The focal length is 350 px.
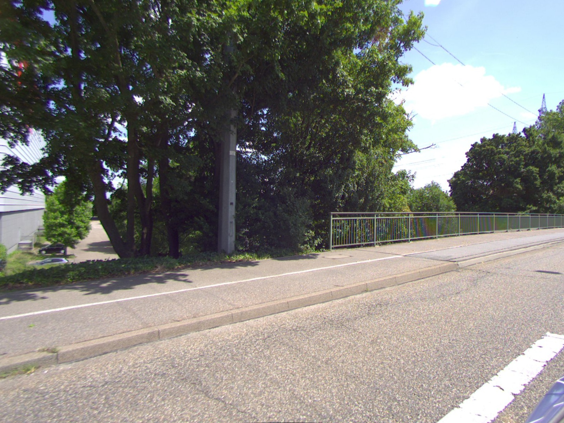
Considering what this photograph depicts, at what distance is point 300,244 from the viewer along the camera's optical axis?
11265 millimetres

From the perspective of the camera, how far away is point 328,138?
14348 millimetres

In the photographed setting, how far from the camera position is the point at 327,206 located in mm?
13211

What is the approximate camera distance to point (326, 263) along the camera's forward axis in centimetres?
871

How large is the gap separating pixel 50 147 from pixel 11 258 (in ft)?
164

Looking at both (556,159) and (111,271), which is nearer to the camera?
(111,271)

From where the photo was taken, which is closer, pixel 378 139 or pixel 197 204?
pixel 197 204

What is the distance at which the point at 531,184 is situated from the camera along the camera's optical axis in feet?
126

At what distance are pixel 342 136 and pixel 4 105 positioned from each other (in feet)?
33.4

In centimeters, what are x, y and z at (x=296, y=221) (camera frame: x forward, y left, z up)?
(1061, -44, -29)

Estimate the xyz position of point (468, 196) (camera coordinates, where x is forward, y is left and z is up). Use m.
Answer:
(44.35, -23.81, 1.86)

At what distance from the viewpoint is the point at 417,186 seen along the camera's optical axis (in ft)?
78.2

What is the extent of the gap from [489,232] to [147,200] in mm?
18382

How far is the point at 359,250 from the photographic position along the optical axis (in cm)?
1114

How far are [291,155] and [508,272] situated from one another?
7726 millimetres

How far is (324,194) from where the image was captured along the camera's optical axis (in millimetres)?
12307

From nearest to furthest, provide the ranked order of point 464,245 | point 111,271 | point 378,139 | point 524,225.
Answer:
point 111,271 → point 464,245 → point 378,139 → point 524,225

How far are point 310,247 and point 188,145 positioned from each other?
6.55 m

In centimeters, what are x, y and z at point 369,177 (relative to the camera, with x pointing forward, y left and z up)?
(1294, -324, 123)

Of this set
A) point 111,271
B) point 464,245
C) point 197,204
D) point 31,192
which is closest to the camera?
point 111,271

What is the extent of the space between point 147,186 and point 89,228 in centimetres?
4678

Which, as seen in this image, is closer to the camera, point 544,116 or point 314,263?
point 314,263

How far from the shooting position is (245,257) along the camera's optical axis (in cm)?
949
